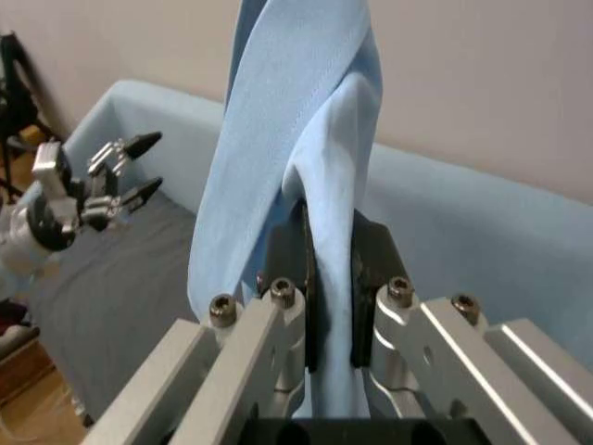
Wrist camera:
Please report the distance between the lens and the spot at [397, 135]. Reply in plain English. Depth: 30.2 inches.
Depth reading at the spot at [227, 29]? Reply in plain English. 37.3 inches or so.
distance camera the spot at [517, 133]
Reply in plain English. 23.9 inches or so.
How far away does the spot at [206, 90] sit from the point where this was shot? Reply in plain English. I'd say 45.4 inches.
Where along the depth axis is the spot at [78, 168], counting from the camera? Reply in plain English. Roughly 53.3 inches.
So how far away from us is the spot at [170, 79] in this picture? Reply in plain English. It's roughly 49.9 inches from the lens.
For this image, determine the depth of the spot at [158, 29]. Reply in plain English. Depth: 45.8 inches.
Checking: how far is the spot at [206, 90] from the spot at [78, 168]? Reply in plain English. That's roughly 27.5 inches.
